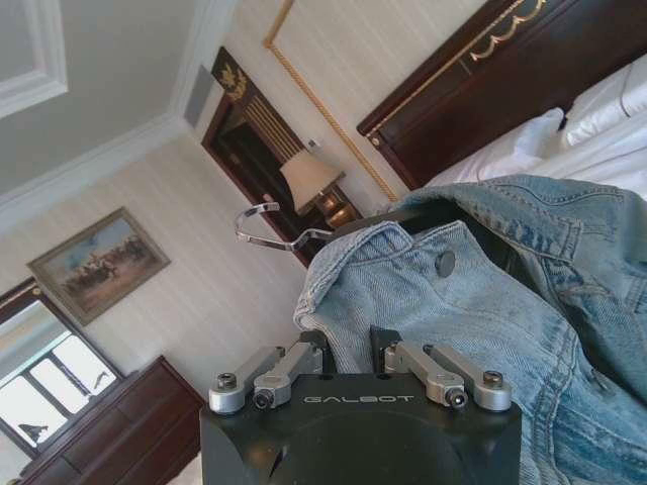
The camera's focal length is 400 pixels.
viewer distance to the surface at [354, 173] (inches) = 110.1
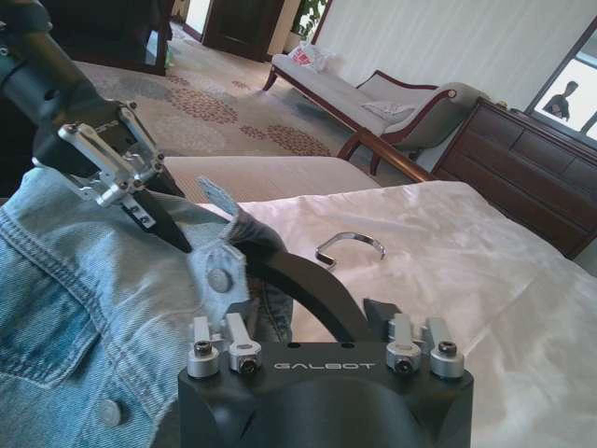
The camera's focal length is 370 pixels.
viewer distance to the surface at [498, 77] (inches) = 117.2
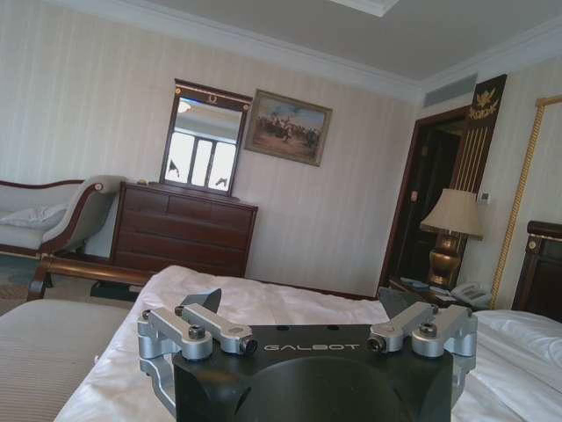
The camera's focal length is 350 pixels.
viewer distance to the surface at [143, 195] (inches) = 114.2
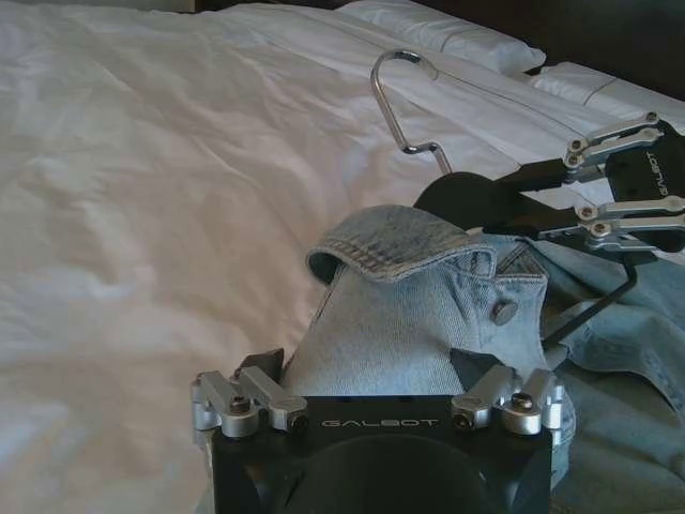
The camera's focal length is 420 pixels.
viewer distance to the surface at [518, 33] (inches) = 70.6
